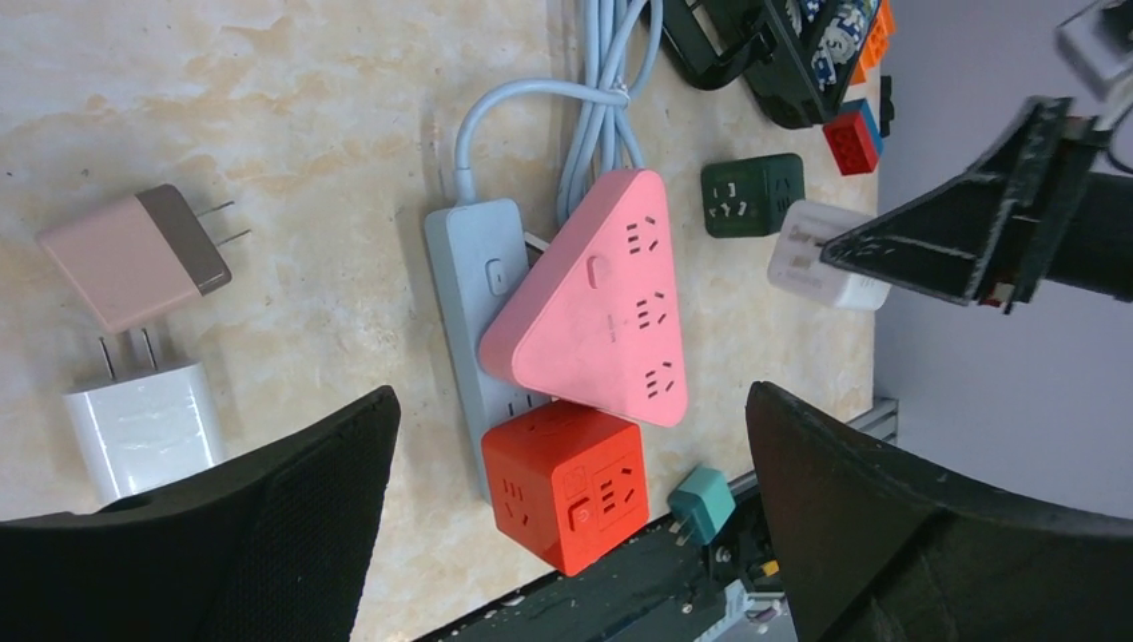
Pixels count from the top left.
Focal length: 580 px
Q1. How far should the jaws open to grab the teal plug?
A1. About 5.5 centimetres.

